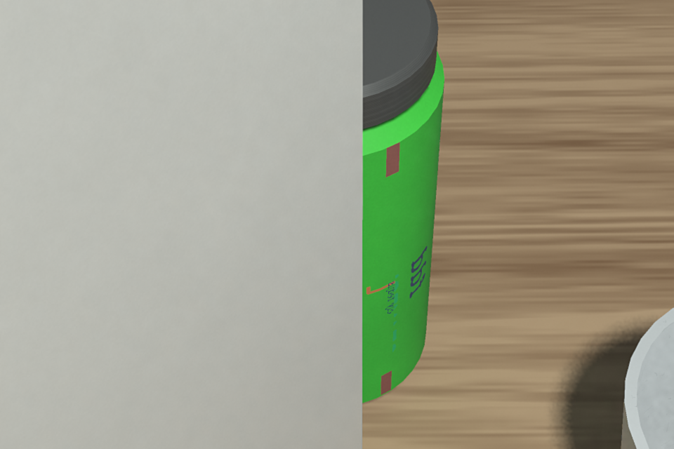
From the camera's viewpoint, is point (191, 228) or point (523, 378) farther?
point (523, 378)

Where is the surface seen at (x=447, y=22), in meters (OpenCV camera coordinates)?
(0.050, -0.092, 0.534)

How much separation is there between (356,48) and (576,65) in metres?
0.29

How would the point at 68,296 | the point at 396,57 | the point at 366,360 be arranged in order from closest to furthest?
the point at 68,296, the point at 396,57, the point at 366,360

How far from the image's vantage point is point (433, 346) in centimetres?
41.9

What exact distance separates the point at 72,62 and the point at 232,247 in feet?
0.24

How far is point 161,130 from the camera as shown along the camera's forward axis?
7.87 inches

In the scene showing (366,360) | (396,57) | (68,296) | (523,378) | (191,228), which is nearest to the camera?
(68,296)

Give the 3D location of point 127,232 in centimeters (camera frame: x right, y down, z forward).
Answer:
(-3.7, 0.1, 20.7)

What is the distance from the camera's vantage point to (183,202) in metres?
0.22

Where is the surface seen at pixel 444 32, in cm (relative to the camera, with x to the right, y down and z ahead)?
(4.8, -8.6, 53.0)

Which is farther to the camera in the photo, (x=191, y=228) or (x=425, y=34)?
(x=425, y=34)

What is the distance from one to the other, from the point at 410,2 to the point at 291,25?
105mm

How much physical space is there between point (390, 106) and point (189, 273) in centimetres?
9.2

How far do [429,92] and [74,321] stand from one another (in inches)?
5.56

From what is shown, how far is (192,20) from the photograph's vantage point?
19.2cm

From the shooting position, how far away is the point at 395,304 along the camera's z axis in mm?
364

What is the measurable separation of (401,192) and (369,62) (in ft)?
0.14

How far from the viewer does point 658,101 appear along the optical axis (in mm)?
499

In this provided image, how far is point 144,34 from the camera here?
18.4 cm

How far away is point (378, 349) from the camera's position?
377 millimetres

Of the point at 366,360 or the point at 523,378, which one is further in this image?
the point at 523,378

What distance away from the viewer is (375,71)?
29.8 centimetres
